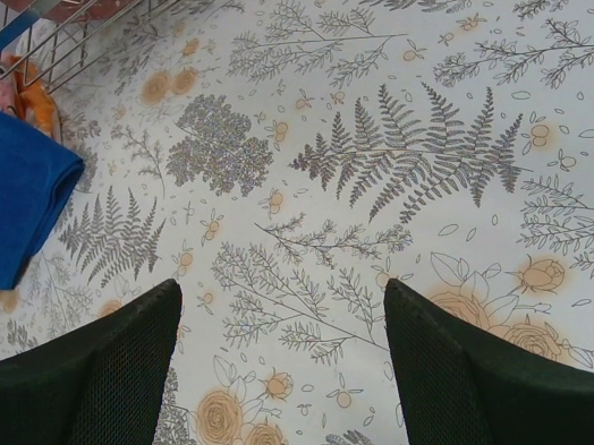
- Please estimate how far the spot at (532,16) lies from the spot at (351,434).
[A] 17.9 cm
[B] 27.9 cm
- [B] 27.9 cm
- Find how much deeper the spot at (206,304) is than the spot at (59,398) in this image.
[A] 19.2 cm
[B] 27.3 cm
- [B] 27.3 cm
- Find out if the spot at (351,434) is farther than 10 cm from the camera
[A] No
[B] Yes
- [B] Yes
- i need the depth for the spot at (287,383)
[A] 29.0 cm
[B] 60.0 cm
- [A] 29.0 cm
